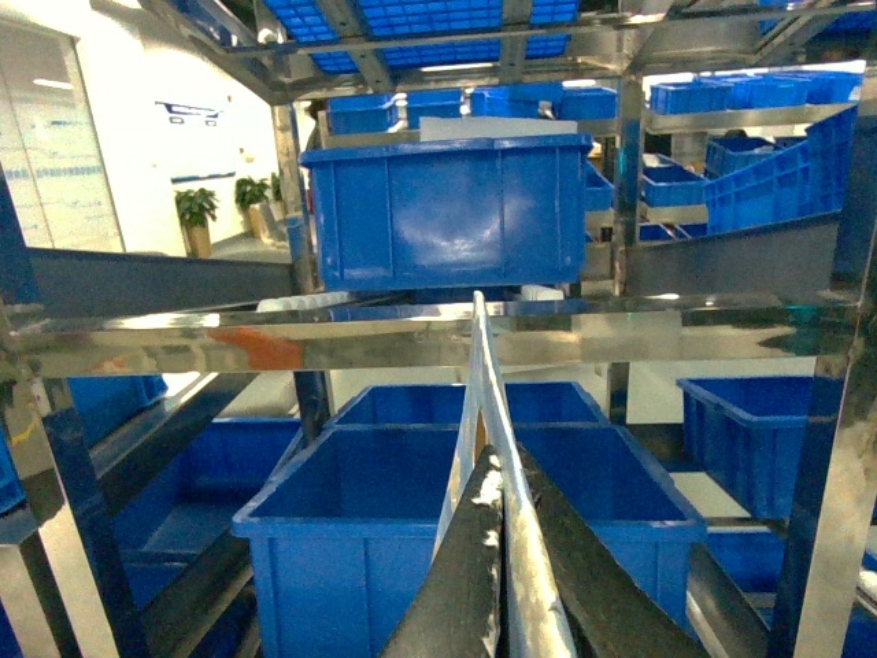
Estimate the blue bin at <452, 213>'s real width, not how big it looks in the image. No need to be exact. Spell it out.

Seventeen centimetres.

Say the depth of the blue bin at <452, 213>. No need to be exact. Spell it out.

Sixty-seven centimetres.

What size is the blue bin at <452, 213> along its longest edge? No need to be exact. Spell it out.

Thirty-two centimetres.

